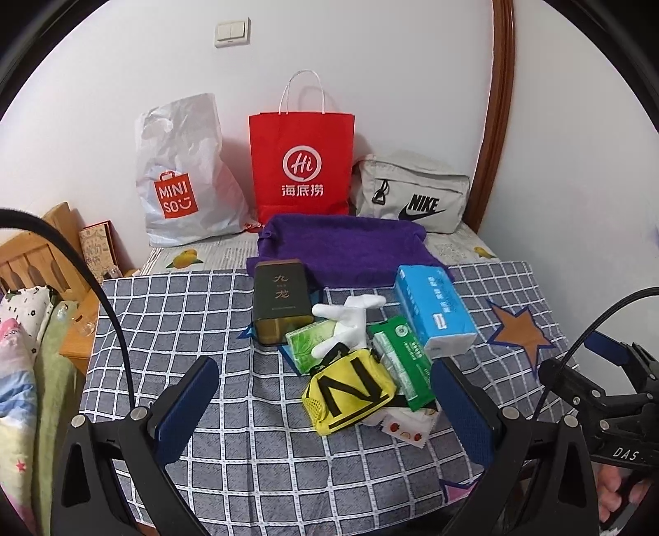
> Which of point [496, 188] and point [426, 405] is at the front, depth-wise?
point [426, 405]
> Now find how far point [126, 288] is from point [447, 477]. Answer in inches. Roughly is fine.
Looks like 24 inches.
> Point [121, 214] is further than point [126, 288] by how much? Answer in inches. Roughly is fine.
Close to 9 inches.
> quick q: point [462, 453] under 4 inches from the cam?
Nope
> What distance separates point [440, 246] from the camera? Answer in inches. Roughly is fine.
23 inches from the camera.
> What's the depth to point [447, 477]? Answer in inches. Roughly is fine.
Close to 8 inches.
